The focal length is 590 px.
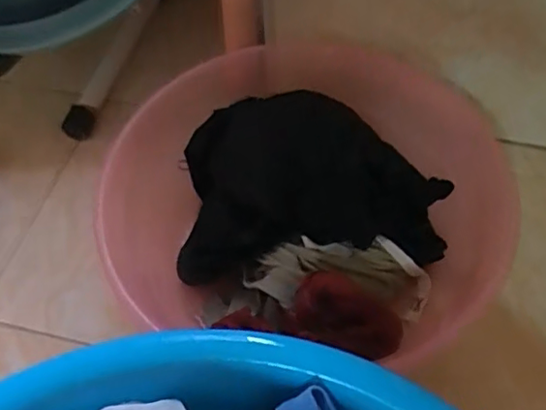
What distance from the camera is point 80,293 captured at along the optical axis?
0.593 meters

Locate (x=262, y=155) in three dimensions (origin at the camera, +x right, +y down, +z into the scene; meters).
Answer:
(-0.010, -0.049, 0.587)

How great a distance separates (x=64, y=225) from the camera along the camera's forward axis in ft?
2.133

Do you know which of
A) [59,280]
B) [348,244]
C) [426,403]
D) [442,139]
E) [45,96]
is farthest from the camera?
[45,96]

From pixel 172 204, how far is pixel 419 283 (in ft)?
0.896

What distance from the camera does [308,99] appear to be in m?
0.589

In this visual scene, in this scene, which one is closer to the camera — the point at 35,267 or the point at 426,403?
the point at 426,403

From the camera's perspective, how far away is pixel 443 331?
0.429 meters

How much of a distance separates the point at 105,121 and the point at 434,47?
408 mm

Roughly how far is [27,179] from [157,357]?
15.79 inches

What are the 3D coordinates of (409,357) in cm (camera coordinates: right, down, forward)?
(9.7, 10.8, 41.8)

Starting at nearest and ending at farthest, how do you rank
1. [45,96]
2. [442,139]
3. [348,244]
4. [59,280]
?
[348,244] → [59,280] → [442,139] → [45,96]

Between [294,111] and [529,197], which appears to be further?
[529,197]

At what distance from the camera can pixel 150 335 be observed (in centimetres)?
38.4

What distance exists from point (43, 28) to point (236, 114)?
8.12 inches

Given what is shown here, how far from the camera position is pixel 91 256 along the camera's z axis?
0.623 meters

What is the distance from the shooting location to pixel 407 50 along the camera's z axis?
618 mm

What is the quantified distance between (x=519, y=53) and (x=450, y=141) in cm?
11.7

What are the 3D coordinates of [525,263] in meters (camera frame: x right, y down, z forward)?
(0.257, 0.059, 0.595)

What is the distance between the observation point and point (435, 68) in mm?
629

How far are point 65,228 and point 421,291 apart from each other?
382 mm

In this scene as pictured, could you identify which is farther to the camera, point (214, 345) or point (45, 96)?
point (45, 96)

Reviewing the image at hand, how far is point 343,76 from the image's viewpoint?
0.630 meters
